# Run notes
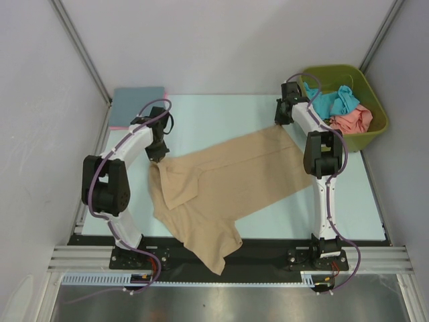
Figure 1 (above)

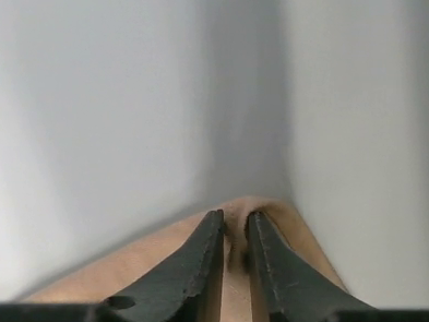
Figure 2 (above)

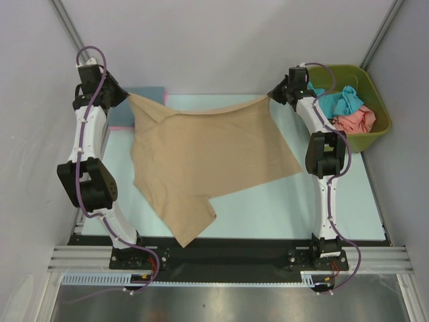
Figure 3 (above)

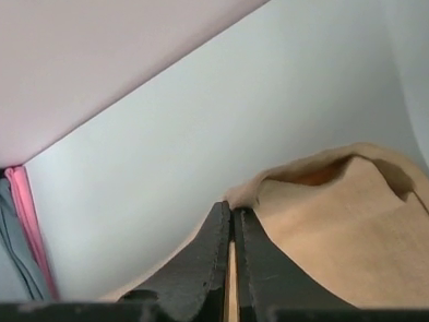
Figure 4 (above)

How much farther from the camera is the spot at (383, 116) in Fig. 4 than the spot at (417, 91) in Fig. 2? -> 9.7 cm
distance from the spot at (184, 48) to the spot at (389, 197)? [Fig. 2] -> 9.5 cm
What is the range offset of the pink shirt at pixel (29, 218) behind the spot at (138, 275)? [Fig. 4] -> 9.4 cm
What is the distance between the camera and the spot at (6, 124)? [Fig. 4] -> 39.3 cm
